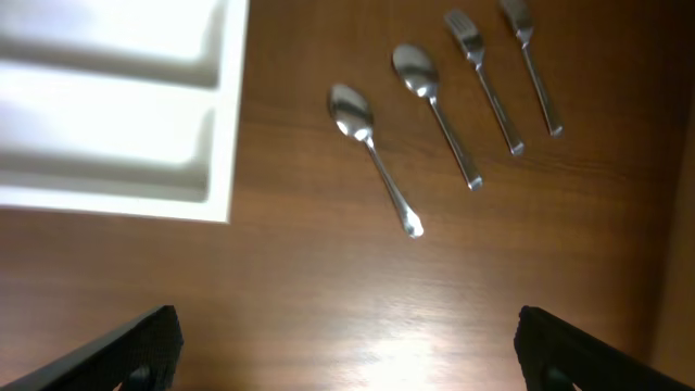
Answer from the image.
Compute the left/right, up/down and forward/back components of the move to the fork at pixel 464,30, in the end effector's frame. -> Right by 13.7 cm, up by 7.5 cm, forward by 38.1 cm
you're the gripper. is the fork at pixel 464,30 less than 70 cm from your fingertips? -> Yes
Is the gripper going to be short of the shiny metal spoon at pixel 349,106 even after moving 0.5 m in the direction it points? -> No
